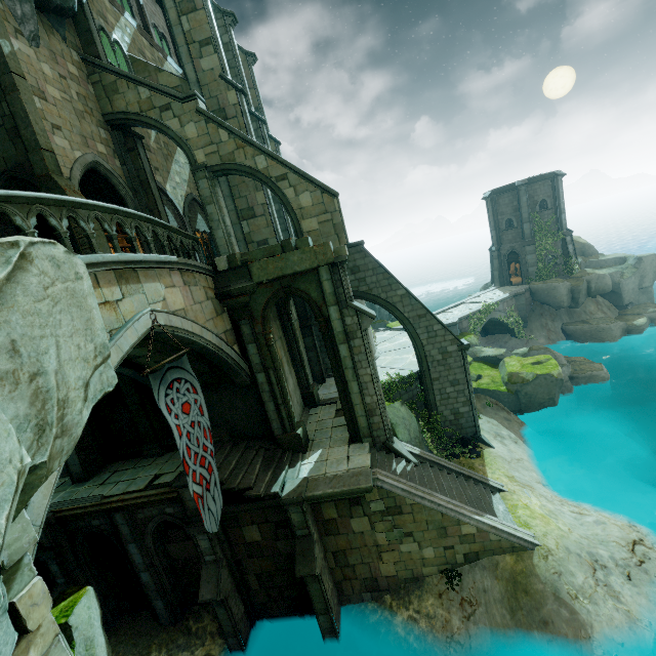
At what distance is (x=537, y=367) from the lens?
2002 centimetres

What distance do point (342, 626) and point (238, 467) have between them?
6683 mm

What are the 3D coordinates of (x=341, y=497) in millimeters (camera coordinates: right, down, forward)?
(452, 5536, 10703)

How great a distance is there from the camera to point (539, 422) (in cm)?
2089

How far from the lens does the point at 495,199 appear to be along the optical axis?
3309 centimetres

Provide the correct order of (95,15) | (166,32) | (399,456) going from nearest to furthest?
(399,456)
(95,15)
(166,32)

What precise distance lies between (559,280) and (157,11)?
1539 inches

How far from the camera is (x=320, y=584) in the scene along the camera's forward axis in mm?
10664

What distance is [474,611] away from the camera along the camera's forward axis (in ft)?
34.8

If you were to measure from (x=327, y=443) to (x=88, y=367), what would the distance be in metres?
11.4

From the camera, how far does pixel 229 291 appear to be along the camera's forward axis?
11.9 metres

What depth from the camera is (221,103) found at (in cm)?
1819

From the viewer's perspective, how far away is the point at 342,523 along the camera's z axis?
11.3 meters

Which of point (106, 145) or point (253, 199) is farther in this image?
point (253, 199)

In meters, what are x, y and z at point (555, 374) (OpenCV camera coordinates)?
(13.13, 2.70, 18.97)

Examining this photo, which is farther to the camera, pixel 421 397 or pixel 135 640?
pixel 421 397

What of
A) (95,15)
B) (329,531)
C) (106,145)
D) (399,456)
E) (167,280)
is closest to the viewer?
(167,280)

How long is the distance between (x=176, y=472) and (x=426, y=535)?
9.19m

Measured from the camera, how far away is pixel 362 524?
37.0ft

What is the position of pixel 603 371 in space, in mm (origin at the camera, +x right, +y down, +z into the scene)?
(18407, 2914, 21938)

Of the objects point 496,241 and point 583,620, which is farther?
point 496,241

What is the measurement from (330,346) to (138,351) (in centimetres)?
648

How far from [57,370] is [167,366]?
5628 mm
